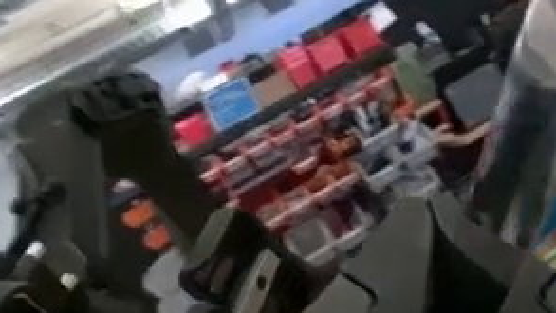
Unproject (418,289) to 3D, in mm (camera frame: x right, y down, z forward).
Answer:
(16, 15, 70)

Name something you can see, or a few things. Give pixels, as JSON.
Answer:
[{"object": "thin metal strip", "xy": [524, 181]}]

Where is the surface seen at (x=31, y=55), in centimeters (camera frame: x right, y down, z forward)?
(-160.7, -67.4, 427.4)

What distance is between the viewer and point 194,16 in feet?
14.435

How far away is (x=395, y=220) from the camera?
0.306 ft

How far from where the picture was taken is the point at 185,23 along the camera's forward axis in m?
4.397

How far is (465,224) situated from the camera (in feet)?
0.295

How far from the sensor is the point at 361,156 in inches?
89.92

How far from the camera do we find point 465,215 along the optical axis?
0.315 ft

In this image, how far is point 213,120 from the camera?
2321 mm

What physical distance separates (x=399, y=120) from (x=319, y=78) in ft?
1.130

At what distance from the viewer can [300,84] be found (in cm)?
231.0

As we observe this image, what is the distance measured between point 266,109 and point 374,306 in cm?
225.3
